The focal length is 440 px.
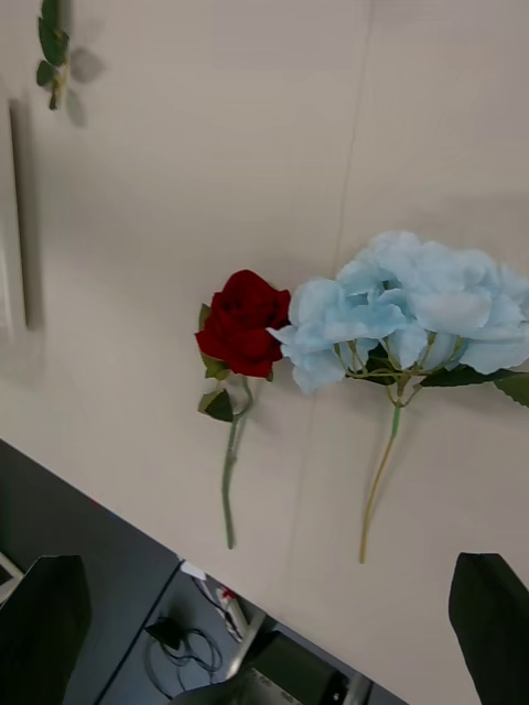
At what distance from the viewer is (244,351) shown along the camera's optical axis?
13.44 inches

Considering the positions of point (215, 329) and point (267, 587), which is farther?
point (267, 587)

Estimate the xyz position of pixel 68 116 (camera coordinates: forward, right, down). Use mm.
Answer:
(488, -216, -271)

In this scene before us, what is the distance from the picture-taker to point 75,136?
488 millimetres

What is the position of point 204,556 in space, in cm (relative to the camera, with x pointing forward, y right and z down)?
(52.5, -6.6, 24.7)

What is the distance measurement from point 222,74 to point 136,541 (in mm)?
1984

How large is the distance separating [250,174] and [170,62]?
0.138 meters

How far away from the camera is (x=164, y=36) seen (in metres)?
0.394

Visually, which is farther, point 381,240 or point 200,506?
point 200,506

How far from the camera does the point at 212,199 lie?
0.404m

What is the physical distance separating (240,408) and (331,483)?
11.4 cm

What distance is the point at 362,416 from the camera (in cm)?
36.8

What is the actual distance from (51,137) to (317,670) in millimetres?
820

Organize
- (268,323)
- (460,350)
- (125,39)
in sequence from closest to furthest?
(460,350)
(268,323)
(125,39)

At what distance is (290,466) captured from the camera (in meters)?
0.422

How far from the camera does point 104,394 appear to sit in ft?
1.857

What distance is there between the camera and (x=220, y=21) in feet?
1.181
